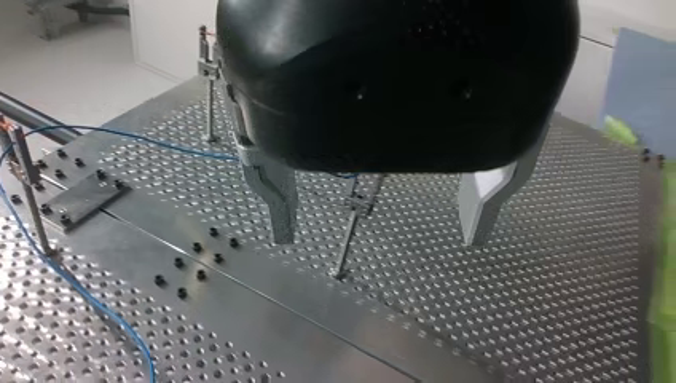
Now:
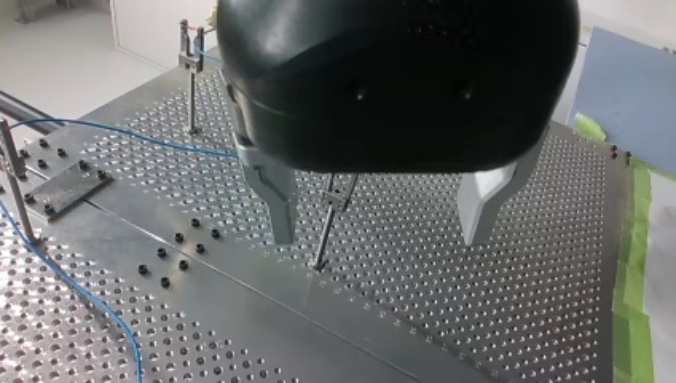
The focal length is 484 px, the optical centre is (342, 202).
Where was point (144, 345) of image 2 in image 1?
[160, 358]
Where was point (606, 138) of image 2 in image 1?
[638, 141]
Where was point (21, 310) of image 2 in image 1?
[35, 322]
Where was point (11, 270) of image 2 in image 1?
[26, 281]
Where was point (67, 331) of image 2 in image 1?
[82, 343]
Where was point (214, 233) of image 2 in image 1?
[232, 243]
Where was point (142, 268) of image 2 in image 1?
[159, 279]
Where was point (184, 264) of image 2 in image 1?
[201, 273]
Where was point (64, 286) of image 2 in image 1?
[79, 297]
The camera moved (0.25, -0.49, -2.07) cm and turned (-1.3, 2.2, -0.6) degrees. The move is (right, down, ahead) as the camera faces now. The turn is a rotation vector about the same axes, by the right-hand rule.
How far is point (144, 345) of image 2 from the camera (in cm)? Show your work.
In image 1: (160, 358)
Lens distortion: small
Without the rotation = (160, 358) rotated by (1.3, -2.2, 0.6) degrees = (138, 346)
Parallax in x = 138 - 144 = -6 px, too small to triangulate
Estimated depth ≈ 48.1 cm
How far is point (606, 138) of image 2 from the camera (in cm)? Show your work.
In image 1: (638, 141)
Lens distortion: small
Without the rotation = (638, 141) rotated by (1.3, -2.2, 0.6) degrees = (615, 134)
Parallax in x = 615 - 606 = 9 px, too small to triangulate
Estimated depth ≈ 106.6 cm
